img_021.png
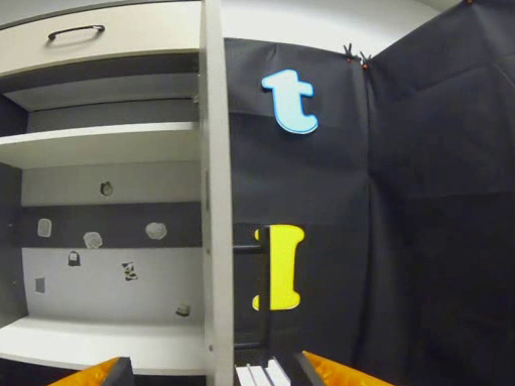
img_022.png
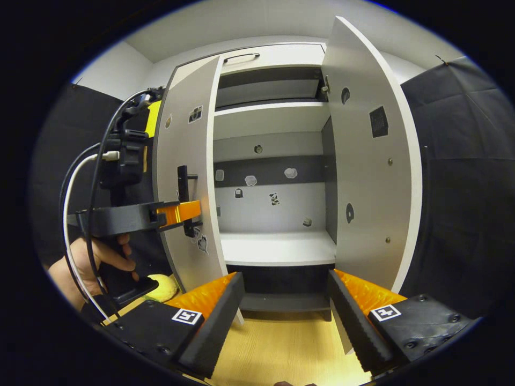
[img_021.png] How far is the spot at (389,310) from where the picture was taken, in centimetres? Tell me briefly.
91.4 centimeters or so.
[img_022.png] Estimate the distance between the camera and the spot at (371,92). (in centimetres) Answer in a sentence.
Its depth is about 14.1 centimeters.
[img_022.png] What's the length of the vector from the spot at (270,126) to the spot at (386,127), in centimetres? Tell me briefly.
roughly 46.7 centimeters
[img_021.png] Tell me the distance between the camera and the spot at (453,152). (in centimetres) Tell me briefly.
About 77.9 centimeters.
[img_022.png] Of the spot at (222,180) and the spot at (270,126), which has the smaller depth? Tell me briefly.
Should be the spot at (270,126).
